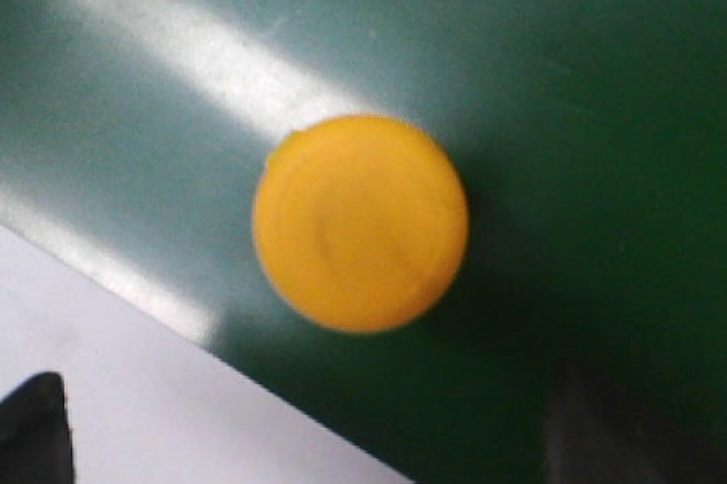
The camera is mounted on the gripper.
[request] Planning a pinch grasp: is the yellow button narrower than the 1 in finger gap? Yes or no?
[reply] No
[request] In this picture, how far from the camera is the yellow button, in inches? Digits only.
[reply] 6
